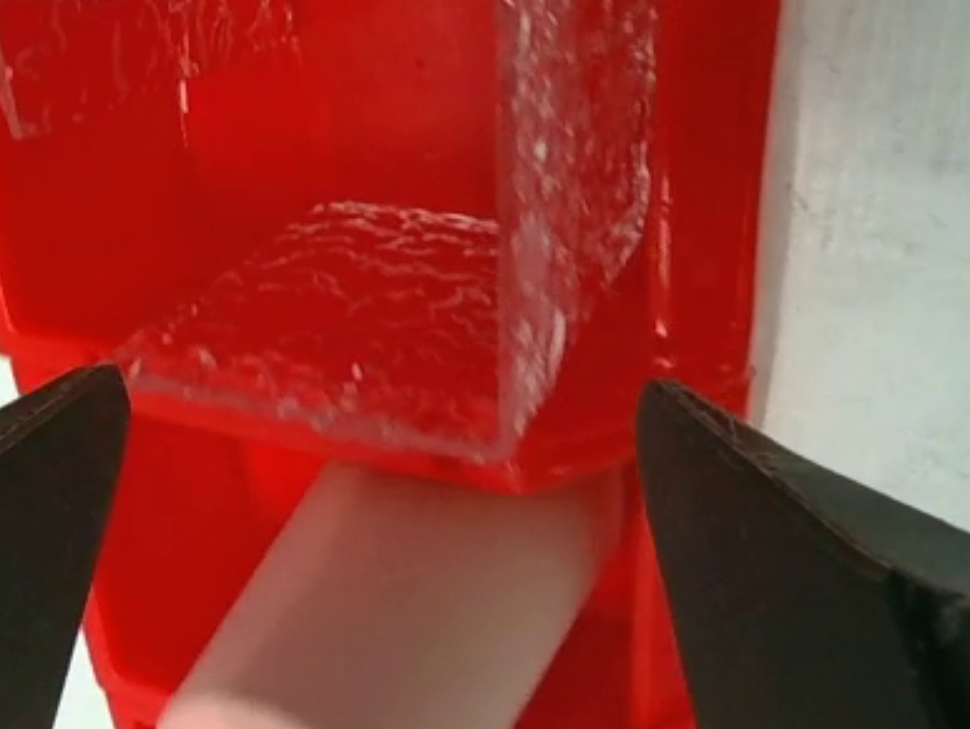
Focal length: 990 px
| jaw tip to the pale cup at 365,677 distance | 7 cm |
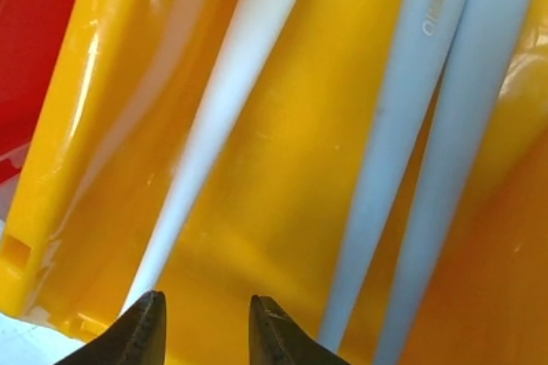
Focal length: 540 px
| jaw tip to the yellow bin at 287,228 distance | 4 cm |
